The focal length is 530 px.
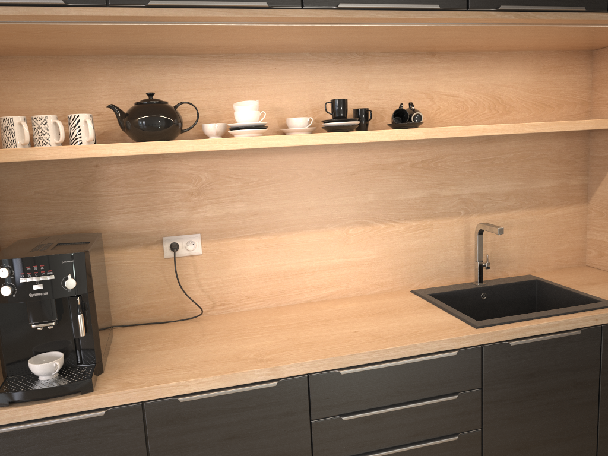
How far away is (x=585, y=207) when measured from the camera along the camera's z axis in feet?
8.39

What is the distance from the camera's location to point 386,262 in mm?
2323

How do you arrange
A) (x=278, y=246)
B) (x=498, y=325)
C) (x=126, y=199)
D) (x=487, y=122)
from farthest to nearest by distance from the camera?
(x=487, y=122) → (x=278, y=246) → (x=126, y=199) → (x=498, y=325)

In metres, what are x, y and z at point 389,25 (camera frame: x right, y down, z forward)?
(0.27, -0.64, 1.66)

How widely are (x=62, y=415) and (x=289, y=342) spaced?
725 millimetres

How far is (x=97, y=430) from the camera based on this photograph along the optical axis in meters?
1.51

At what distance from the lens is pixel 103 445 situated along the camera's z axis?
4.97ft

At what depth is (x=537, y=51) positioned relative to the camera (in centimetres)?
237

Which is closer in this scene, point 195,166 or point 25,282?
point 25,282

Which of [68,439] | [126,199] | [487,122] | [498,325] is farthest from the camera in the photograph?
[487,122]

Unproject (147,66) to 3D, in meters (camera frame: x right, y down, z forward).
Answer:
(-0.58, -0.60, 1.96)

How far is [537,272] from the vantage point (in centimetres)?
254

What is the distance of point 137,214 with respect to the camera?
2020mm

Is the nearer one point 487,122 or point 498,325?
point 498,325

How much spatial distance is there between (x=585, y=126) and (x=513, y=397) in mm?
1156

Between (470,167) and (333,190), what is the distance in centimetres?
65

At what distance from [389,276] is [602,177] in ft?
3.67

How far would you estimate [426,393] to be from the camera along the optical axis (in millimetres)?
1776

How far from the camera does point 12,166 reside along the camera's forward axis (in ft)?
6.19

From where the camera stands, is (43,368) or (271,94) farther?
(271,94)

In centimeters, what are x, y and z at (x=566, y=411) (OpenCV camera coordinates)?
(97, 68, 194)

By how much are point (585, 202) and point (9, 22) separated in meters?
2.48

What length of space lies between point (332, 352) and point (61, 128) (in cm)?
115
